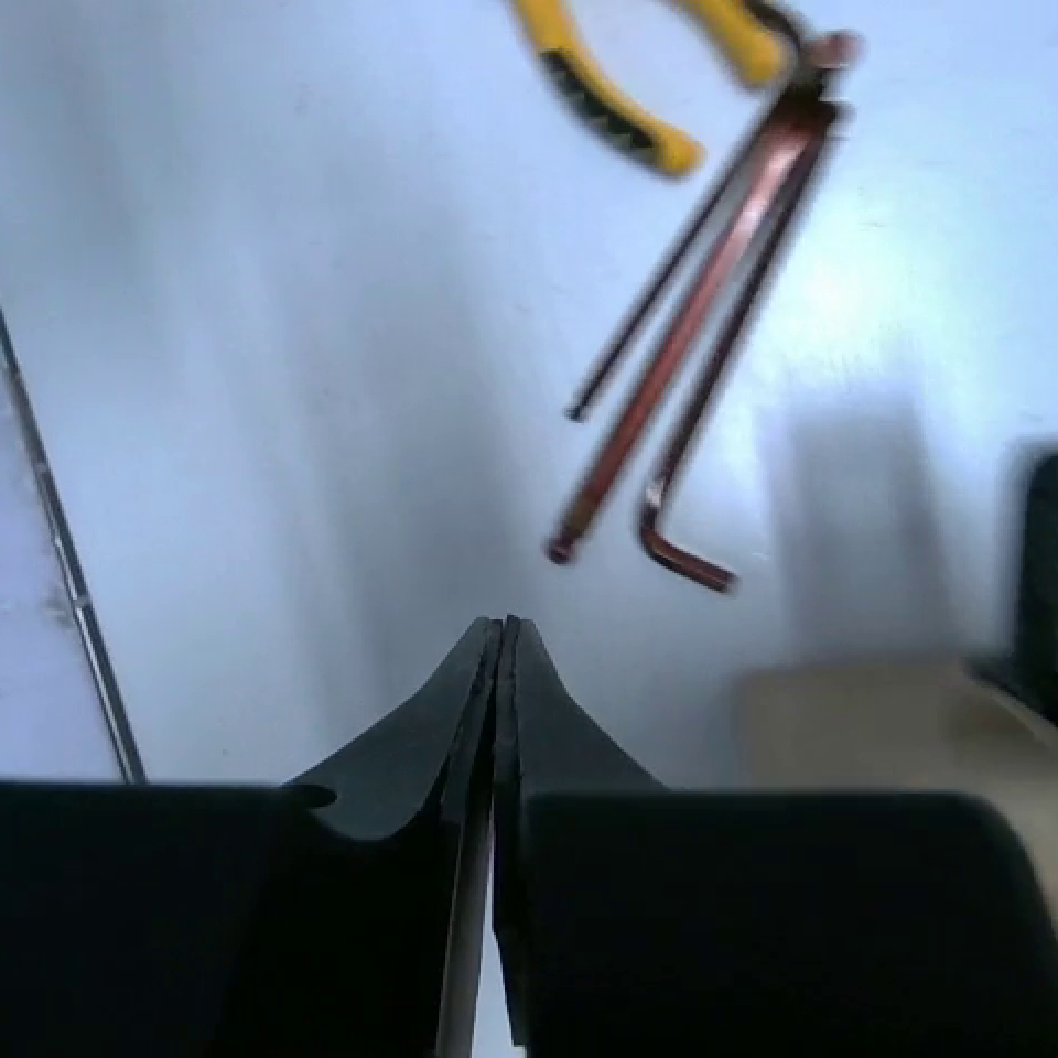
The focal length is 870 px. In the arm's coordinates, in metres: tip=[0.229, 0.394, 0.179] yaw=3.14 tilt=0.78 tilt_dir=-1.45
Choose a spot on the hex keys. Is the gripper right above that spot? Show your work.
Hex keys: at (704, 375)
Spot straight below the gripper: (577, 538)
Gap right in the picture ≈ 0.043 m
Gap up in the picture ≈ 0.056 m
Picture right, in the arm's axes = (cos(yaw), sin(yaw)) = (cos(3.14), sin(3.14)) = (-1.000, 0.002)
Picture up, in the arm's axes = (-sin(yaw), cos(yaw)) = (-0.002, -1.000)
Move = gap right × picture right + gap up × picture up = 0.043 × (-1.000, 0.002) + 0.056 × (-0.002, -1.000) = (-0.043, -0.056) m
Target = tip + move = (0.229, 0.394) + (-0.043, -0.056) = (0.186, 0.338) m
Length of the move = √((-0.043)² + (-0.056)²) = 0.071 m
Lined up (within 0.02 m)? 0.071 ≥ 0.02, so no
